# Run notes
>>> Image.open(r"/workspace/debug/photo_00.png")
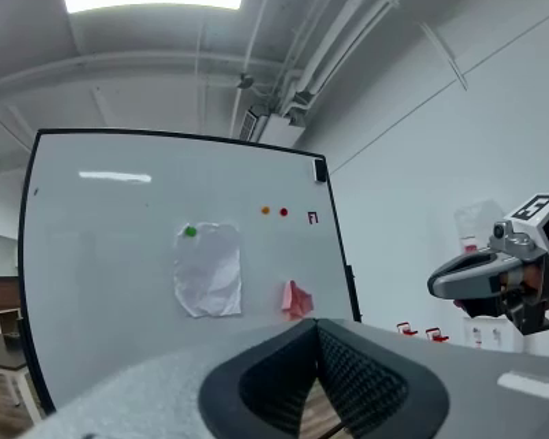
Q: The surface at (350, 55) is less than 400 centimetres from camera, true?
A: yes
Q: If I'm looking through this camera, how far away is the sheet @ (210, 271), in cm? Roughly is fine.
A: 67 centimetres
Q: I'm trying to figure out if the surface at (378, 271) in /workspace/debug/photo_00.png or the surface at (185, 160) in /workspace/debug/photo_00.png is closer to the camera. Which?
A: the surface at (185, 160) in /workspace/debug/photo_00.png
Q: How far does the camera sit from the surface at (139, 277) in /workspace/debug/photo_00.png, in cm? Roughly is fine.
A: 58 centimetres
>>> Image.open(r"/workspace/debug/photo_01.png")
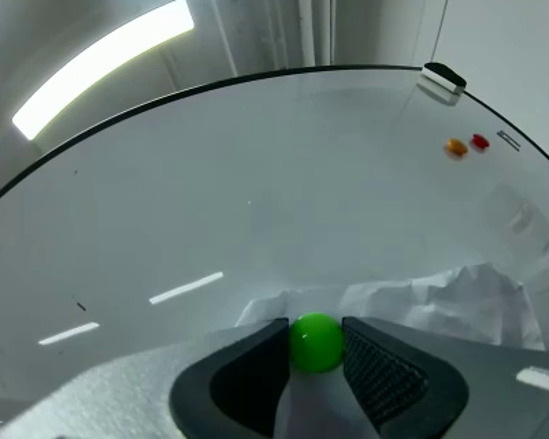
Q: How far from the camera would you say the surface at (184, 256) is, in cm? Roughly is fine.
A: 15 centimetres
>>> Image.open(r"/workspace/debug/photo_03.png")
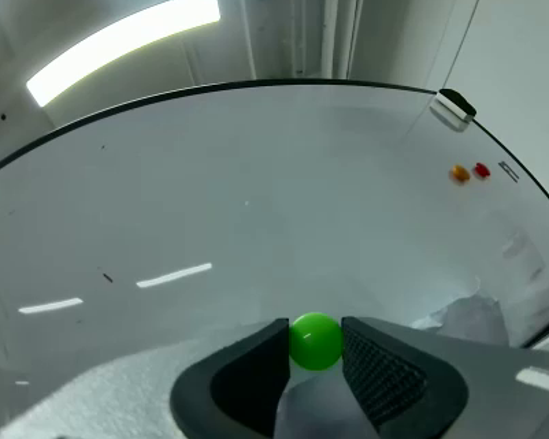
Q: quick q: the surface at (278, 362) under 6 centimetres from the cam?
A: no
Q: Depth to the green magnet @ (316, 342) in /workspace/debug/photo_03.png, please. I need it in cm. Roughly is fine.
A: 10 centimetres
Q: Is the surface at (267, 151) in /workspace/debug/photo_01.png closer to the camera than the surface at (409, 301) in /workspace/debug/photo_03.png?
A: no
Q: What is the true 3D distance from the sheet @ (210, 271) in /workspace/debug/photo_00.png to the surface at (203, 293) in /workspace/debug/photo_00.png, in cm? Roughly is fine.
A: 7 centimetres
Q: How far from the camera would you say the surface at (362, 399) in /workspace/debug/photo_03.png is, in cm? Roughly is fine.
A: 7 centimetres
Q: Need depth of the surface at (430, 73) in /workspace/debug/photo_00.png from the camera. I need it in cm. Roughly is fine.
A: 111 centimetres
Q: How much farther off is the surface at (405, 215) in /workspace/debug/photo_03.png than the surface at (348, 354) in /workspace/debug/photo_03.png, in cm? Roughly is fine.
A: 9 centimetres
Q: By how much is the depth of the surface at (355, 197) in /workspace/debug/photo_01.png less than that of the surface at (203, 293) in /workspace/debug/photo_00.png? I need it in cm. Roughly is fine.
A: 47 centimetres
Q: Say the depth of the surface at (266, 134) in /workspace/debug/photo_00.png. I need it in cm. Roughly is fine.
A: 279 centimetres
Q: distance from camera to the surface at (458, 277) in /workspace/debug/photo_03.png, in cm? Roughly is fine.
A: 14 centimetres
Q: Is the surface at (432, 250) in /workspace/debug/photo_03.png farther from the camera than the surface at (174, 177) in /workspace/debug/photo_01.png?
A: no
